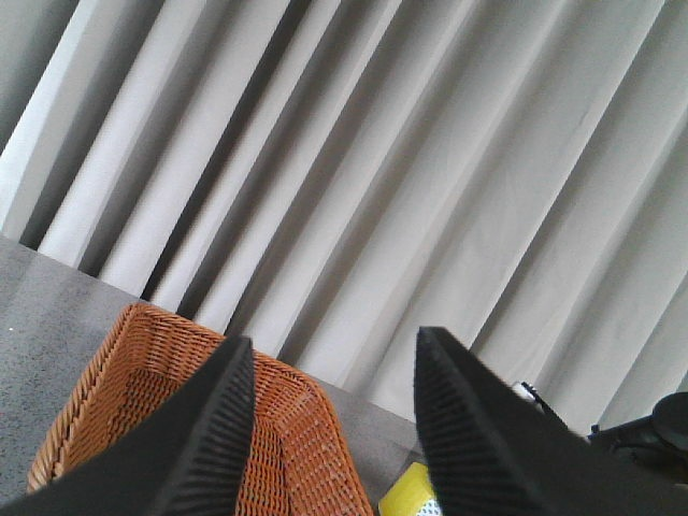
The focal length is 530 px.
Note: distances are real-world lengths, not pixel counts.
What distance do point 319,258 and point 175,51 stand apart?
0.34m

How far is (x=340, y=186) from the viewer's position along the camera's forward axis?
30.08 inches

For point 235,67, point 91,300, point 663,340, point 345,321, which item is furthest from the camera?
point 663,340

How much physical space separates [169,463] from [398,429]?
76.6 cm

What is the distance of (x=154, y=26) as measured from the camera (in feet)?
2.22

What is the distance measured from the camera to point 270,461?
1.611 ft

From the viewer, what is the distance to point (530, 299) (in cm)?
83.8

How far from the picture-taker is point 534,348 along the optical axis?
2.753 feet

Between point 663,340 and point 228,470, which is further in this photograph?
point 663,340

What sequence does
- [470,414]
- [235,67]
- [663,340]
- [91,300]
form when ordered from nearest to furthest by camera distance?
[470,414]
[91,300]
[235,67]
[663,340]

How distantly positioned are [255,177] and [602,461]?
698 mm

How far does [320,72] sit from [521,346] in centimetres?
52.4

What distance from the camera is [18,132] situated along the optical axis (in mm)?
647

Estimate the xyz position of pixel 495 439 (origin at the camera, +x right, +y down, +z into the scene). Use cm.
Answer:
(2.1, 2.9, 7.5)

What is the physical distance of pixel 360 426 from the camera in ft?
2.39

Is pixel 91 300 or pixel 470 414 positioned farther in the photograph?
pixel 91 300

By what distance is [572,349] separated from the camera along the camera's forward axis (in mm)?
865

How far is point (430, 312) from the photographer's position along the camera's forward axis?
828 mm

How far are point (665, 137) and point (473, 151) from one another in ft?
0.97

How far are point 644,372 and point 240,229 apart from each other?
2.300 ft

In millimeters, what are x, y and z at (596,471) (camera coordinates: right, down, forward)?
(32, 30, 67)

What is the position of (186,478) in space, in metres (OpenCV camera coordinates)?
(-0.021, 0.033, 0.071)

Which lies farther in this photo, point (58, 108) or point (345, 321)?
point (345, 321)
